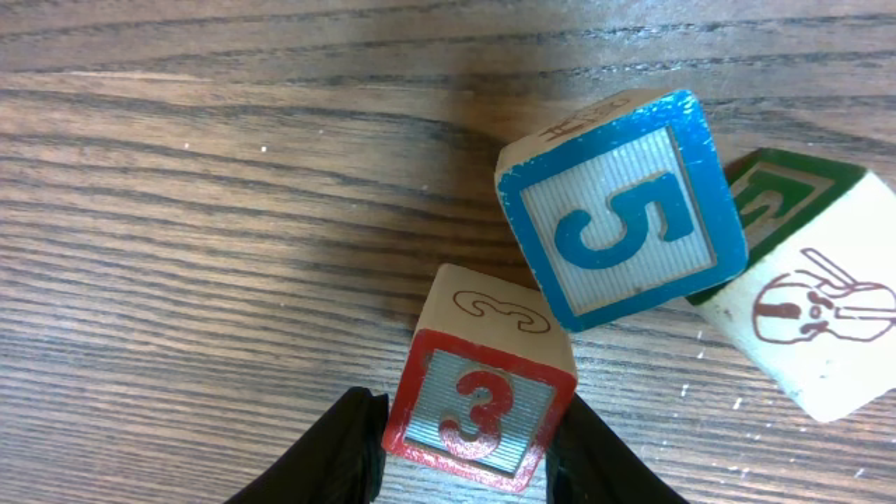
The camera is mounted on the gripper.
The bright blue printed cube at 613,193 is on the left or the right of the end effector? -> right
